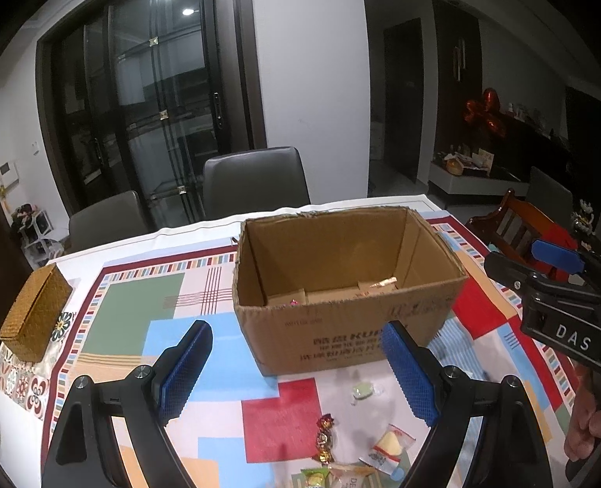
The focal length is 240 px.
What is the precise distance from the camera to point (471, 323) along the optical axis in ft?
1.02

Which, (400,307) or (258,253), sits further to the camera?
(258,253)

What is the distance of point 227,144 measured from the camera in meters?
1.28

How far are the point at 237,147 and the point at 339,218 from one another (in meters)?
1.22

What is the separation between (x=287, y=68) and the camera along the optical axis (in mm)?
997

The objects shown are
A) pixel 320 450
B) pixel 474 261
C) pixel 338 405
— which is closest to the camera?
pixel 320 450

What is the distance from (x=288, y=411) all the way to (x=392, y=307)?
17.8 cm

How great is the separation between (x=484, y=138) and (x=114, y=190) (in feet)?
11.71

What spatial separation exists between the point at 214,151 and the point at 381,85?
9.329ft

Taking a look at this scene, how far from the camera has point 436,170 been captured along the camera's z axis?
2.11 metres

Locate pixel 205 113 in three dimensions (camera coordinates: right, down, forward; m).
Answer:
(-0.544, -0.767, 1.164)

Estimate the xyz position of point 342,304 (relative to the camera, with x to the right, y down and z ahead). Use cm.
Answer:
(3.5, 5.0, 19.4)

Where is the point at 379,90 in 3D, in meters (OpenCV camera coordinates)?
(1.141, -2.247, 2.851)

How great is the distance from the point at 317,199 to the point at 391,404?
1329 millimetres

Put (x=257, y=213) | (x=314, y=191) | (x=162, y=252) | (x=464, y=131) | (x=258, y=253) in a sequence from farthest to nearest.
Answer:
(x=464, y=131), (x=314, y=191), (x=257, y=213), (x=162, y=252), (x=258, y=253)

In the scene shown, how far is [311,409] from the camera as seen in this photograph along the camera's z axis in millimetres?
240

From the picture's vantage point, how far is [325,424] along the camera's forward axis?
0.21 m

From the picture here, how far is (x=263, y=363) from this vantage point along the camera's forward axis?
25.1 cm

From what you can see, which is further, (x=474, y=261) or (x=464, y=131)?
(x=464, y=131)

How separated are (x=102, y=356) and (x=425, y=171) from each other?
295.1 centimetres

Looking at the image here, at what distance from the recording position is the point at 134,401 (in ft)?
0.16

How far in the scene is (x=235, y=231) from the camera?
22.90 inches
